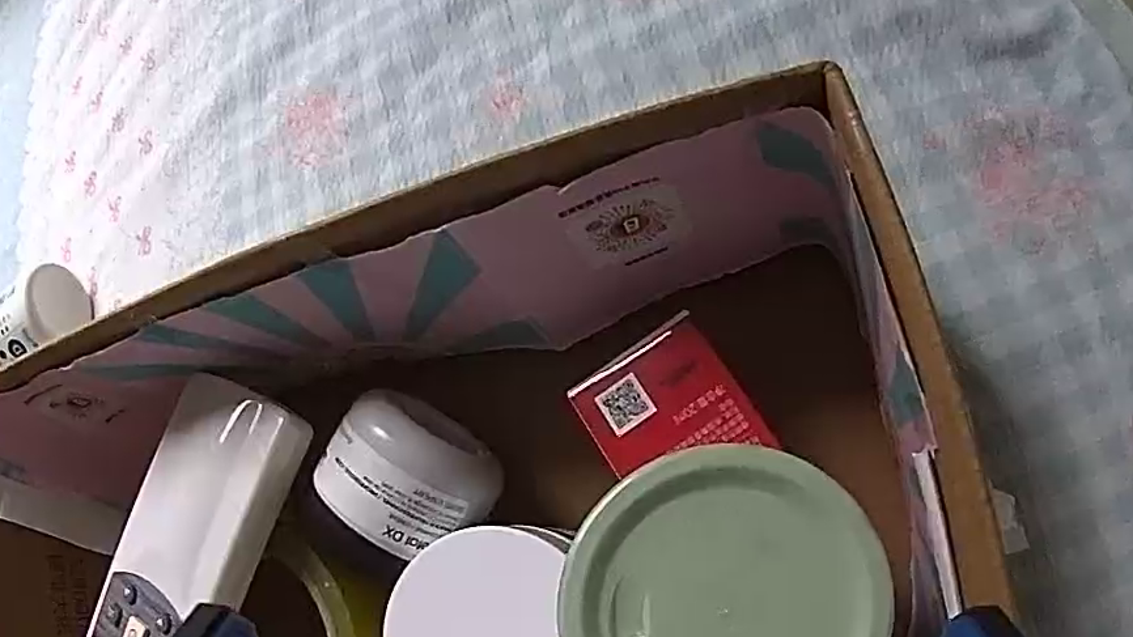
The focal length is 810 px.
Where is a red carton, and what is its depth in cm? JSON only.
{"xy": [667, 393], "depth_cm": 21.6}
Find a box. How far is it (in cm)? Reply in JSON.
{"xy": [478, 292], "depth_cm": 22.3}
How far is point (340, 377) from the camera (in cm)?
28.3
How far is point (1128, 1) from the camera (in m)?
0.232
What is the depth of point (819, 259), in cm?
24.1
